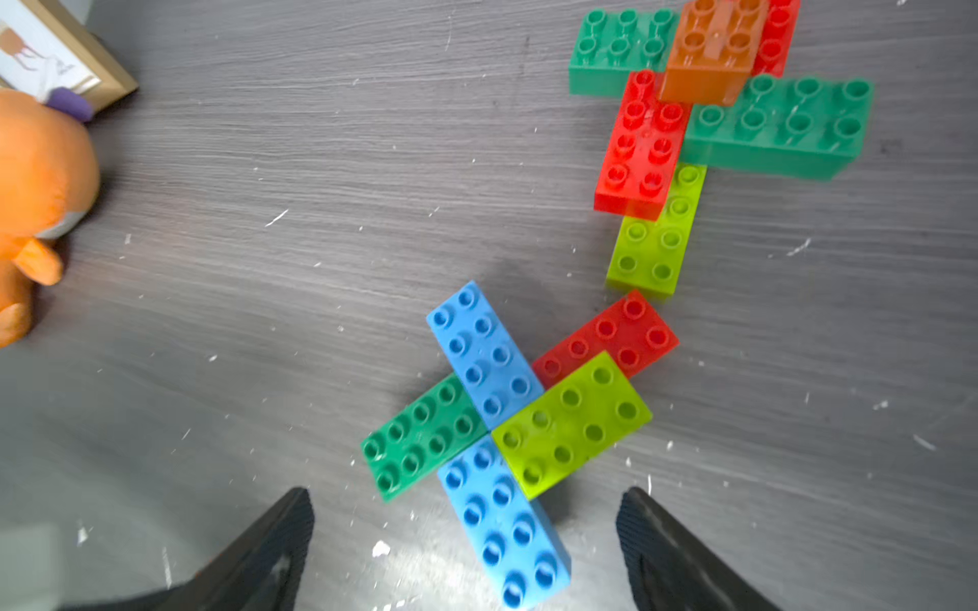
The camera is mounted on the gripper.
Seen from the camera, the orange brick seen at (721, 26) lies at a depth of 145 mm.
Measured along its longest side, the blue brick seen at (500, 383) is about 63 mm.
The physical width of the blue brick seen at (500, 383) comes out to 31 mm.
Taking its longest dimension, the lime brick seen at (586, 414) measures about 62 mm.
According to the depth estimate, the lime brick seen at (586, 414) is 150 mm from the camera.
